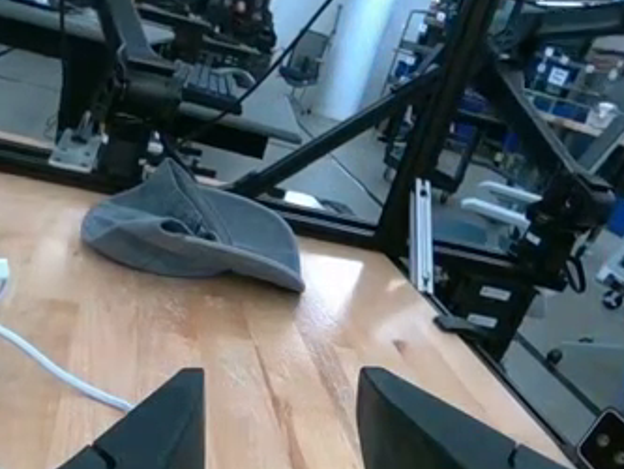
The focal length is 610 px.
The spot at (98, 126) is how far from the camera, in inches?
Roughly 31.7 in.
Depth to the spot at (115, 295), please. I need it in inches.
About 18.8 in.
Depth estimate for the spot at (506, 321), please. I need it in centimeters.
Roughly 91.1 cm.
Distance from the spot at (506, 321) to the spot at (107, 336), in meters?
That's roughly 0.652 m.
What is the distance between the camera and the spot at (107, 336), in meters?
Around 0.416 m.
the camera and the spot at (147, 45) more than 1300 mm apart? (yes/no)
no
